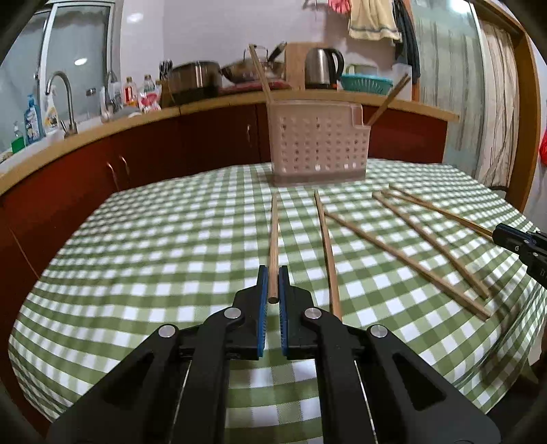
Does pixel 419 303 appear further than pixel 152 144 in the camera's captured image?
No

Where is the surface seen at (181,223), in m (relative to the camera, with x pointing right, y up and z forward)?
(-0.131, -0.005, 0.279)

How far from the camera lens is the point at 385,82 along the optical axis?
28.50 inches

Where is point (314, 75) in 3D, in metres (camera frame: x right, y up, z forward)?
(0.176, 0.634, 0.749)

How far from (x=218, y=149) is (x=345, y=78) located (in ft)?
2.247

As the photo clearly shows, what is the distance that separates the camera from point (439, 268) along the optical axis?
171mm

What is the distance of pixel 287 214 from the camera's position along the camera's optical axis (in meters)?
0.287

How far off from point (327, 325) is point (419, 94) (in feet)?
4.625

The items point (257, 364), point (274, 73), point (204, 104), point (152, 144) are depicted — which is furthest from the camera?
point (274, 73)

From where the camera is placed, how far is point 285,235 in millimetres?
245

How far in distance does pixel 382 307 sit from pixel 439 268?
9.1 cm

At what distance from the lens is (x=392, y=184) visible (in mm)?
366

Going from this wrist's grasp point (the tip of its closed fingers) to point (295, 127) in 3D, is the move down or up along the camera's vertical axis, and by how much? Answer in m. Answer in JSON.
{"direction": "up", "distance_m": 0.183}

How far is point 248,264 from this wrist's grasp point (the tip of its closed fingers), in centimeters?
7.9

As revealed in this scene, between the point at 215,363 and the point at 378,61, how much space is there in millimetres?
1413

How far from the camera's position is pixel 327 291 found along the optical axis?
17.0cm

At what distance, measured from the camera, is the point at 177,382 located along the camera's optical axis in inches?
1.80

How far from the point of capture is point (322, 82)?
74.8 centimetres

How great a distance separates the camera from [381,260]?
19.4 cm

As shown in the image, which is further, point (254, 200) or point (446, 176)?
point (446, 176)

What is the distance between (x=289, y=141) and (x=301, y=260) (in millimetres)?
203

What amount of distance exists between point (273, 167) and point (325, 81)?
0.676 metres

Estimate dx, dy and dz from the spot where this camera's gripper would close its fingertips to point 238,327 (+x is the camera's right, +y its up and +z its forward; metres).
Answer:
(-0.013, -0.005, -0.061)

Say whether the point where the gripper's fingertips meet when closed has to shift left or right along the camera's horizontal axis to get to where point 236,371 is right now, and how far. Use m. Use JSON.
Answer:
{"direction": "left", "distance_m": 0.025}

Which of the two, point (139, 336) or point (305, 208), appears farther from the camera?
point (305, 208)

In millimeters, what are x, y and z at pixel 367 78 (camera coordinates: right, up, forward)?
(428, 648, 732)

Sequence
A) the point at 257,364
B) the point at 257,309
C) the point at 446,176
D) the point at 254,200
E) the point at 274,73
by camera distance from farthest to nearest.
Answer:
the point at 274,73 > the point at 446,176 > the point at 254,200 > the point at 257,364 > the point at 257,309
